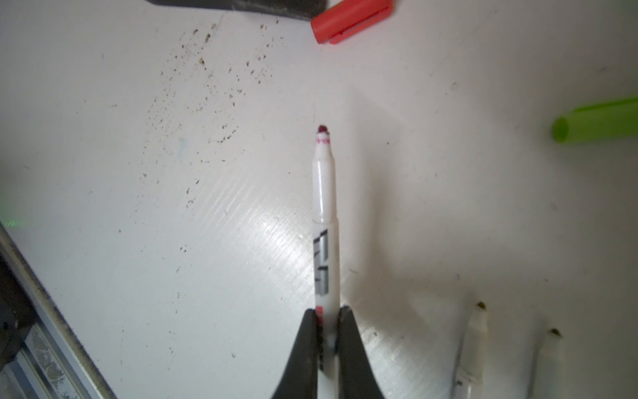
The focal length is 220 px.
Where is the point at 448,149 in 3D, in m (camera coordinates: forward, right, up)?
(0.105, 0.059, 0.020)

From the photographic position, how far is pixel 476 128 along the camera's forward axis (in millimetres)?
102

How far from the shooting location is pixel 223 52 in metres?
0.133

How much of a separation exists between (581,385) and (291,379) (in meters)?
0.125

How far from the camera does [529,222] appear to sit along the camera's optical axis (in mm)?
98

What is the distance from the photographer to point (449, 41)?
4.11 inches

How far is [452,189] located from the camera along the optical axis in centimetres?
10.5

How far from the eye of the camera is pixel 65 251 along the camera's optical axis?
16.8 cm

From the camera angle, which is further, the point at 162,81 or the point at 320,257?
the point at 162,81

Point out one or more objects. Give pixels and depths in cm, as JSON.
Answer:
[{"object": "counter", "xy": [103, 173], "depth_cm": 15.7}, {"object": "red pen", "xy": [325, 193], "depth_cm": 8.3}]

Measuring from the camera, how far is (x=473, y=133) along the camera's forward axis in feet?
0.336

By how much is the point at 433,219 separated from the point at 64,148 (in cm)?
25.7

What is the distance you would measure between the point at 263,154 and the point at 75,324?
0.628 ft

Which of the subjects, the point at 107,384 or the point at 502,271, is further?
the point at 107,384

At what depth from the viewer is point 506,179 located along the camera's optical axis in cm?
10.0

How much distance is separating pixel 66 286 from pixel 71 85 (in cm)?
13.9

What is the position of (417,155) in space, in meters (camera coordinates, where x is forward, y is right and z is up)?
(0.108, 0.046, 0.018)

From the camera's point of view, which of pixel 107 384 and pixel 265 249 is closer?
pixel 265 249
